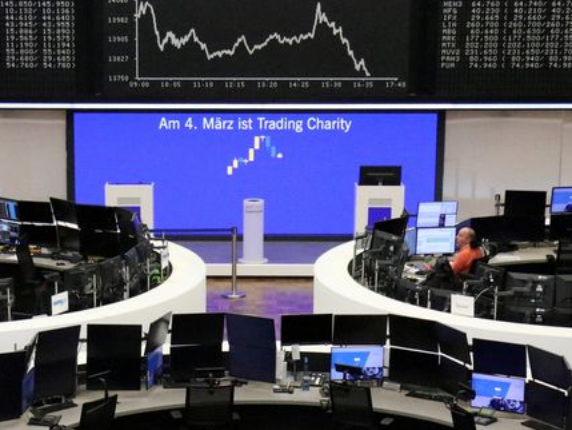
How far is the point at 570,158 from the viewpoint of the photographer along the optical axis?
1652 centimetres

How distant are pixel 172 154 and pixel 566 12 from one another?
499cm

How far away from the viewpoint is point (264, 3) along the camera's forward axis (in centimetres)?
1467

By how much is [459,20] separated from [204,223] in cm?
416

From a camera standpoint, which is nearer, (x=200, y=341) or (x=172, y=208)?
(x=200, y=341)

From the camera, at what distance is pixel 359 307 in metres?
11.2

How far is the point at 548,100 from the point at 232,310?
13.9ft

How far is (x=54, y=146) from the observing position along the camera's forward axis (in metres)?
16.2

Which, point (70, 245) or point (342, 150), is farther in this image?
point (342, 150)

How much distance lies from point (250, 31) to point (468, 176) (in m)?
3.58

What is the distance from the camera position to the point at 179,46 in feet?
48.1

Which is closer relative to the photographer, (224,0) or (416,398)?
(416,398)

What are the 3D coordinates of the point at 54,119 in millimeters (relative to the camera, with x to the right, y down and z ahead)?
(-2817, -1159, 16057)

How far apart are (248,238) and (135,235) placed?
3.36m

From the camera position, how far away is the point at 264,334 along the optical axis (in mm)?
9503

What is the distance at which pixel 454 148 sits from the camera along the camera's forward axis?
16476 millimetres

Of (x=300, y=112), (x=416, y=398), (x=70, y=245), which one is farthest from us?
(x=300, y=112)

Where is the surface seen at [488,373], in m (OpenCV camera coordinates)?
(1.39, 1.09, 9.18)

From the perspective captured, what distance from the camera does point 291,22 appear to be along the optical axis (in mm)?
14730

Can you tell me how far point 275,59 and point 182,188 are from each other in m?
2.52

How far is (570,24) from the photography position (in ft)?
48.4

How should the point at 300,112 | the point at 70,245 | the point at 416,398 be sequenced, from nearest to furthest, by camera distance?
the point at 416,398 < the point at 70,245 < the point at 300,112

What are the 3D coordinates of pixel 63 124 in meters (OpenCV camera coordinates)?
(-2.71, -1.10, 16.11)
